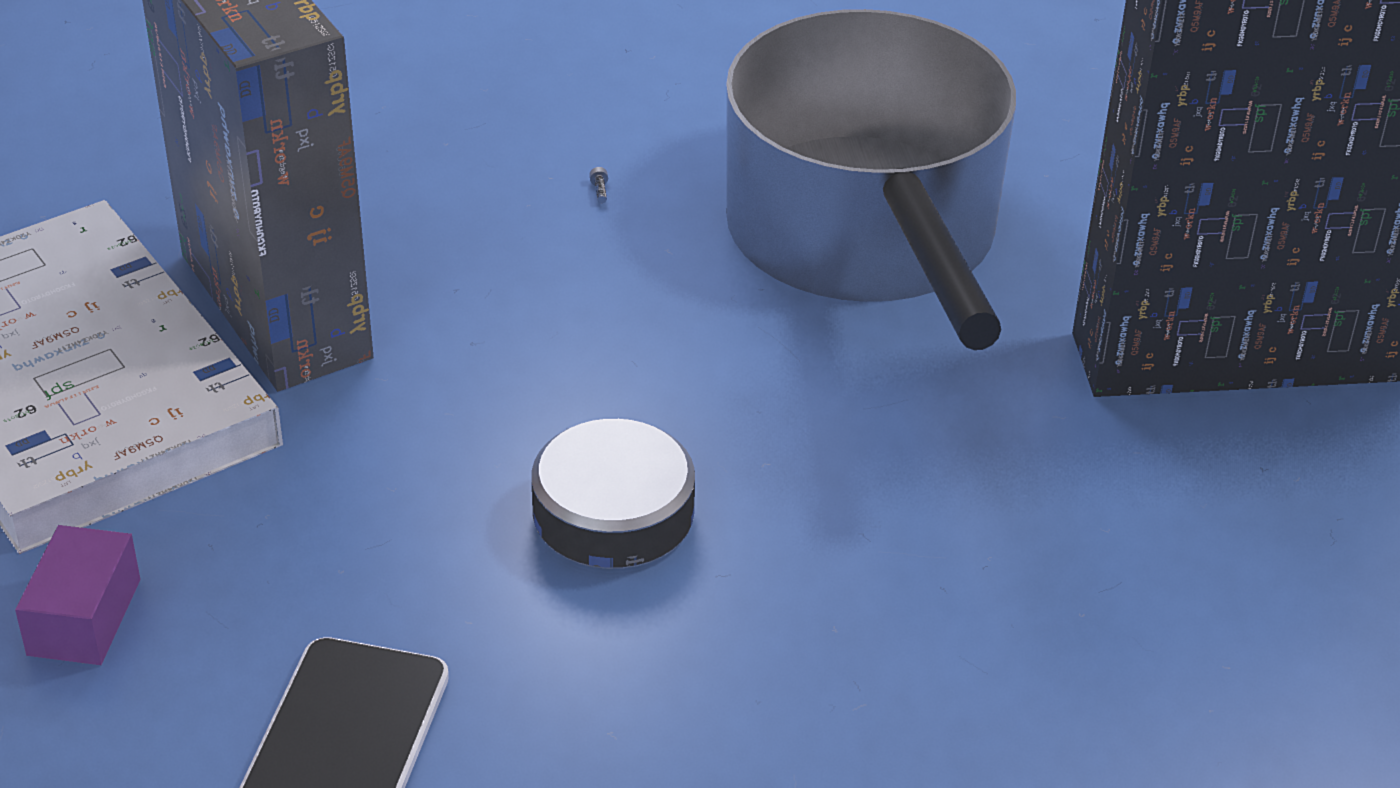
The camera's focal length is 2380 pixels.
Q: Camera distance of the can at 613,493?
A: 1.22 meters.
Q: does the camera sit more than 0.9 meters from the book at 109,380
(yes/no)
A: Yes.
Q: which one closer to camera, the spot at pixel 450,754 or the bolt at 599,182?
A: The spot at pixel 450,754.
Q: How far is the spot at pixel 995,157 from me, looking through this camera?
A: 1.37 meters.
